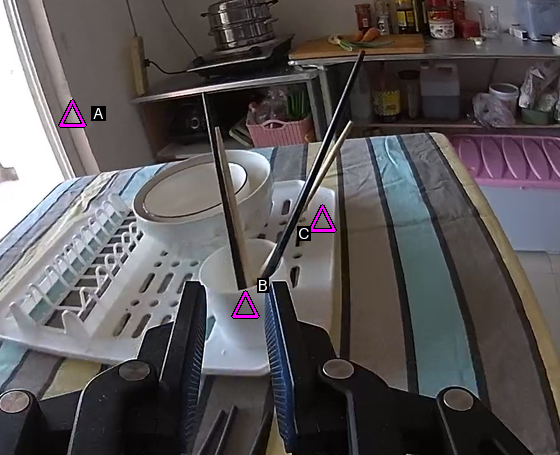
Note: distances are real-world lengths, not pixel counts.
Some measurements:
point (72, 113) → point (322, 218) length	114.1 cm
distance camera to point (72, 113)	119.1 cm
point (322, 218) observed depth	43.3 cm
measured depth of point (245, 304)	27.8 cm
